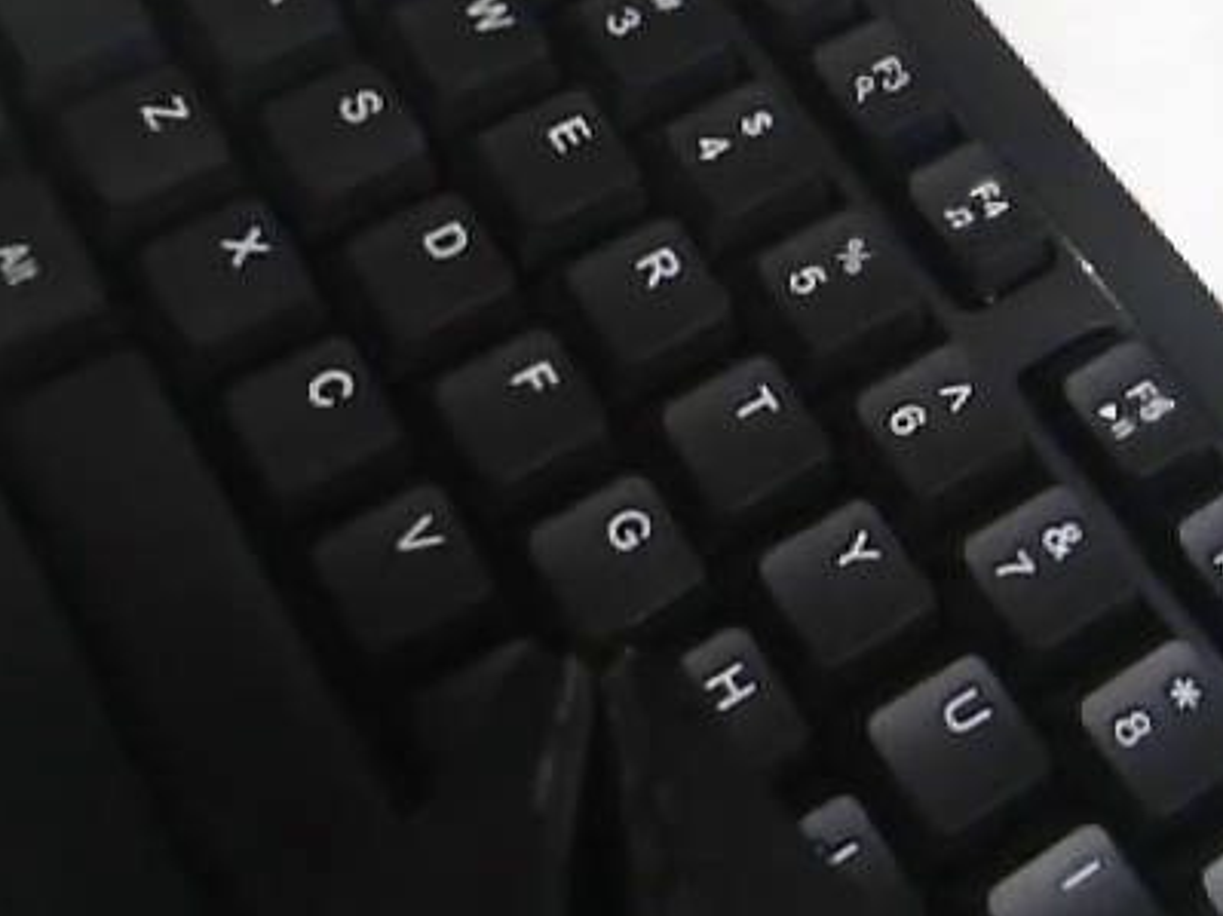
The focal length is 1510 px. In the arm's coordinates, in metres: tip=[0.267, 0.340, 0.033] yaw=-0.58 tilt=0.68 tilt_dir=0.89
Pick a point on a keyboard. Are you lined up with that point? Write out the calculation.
Keyboard: pixel (519, 206)
Where the gripper would land if it went straight down: (566, 857)
Offset right in the image ≈ -0.006 m
Offset up in the image ≈ 0.068 m
Image right, in the arm's axes = (cos(yaw), sin(yaw)) = (cos(-0.58), sin(-0.58)) = (0.836, -0.548)
Image up, in the arm's axes = (-sin(yaw), cos(yaw)) = (0.548, 0.836)
Move = offset right × image right + offset up × image up = -0.006 × (0.836, -0.548) + 0.068 × (0.548, 0.836) = (0.032, 0.060) m
Goal = tip + move = (0.267, 0.340) + (0.032, 0.060) = (0.299, 0.400) m
Distance to move = √(0.032² + 0.060²) = 0.068 m
Lined up (within 0.02 m)? 0.068 ≥ 0.02, so no
